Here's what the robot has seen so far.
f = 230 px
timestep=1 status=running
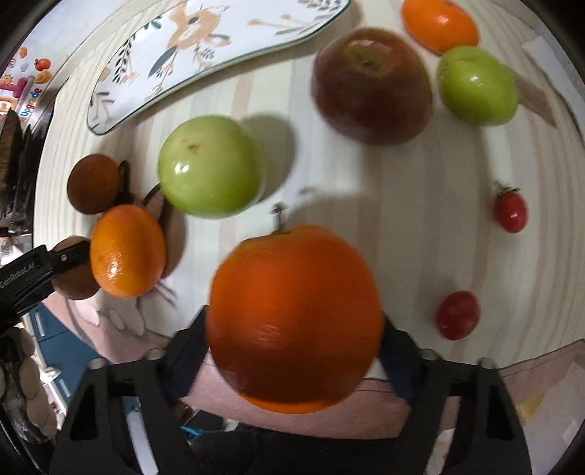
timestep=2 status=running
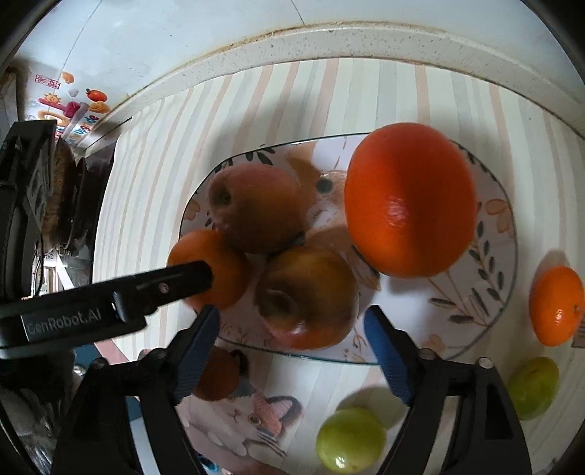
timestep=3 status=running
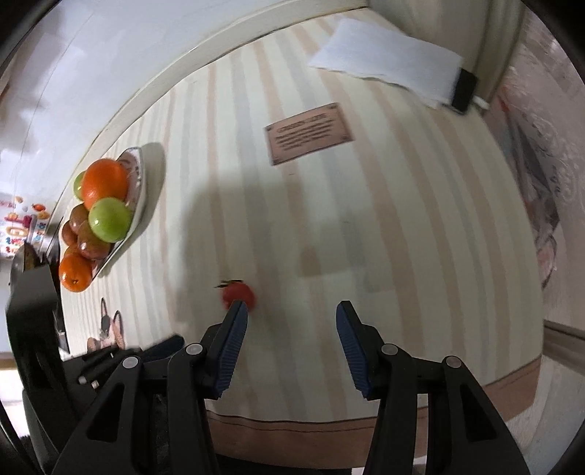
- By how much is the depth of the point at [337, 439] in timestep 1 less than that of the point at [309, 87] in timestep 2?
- 2.0 inches
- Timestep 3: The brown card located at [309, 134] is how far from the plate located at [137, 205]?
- 8.1 inches
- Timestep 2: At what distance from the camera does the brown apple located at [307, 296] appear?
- 4.4 inches
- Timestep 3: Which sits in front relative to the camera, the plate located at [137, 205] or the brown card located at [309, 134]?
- The brown card
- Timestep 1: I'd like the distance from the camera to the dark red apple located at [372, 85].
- 2.8 inches
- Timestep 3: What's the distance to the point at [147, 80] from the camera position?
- 9.8 inches
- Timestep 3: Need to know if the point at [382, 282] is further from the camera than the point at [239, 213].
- No
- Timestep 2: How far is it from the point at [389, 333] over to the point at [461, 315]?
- 3.3 inches
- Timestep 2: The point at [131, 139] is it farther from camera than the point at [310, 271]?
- Yes
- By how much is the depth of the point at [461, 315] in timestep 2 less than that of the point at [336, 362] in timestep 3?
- 1.5 inches
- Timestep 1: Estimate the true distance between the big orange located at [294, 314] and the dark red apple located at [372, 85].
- 3.6 inches
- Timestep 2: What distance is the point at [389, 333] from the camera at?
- 3.3 inches
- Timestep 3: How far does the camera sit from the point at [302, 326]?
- 6.5 inches
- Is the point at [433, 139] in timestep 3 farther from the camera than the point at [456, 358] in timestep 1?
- Yes
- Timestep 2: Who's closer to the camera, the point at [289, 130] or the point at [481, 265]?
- The point at [481, 265]
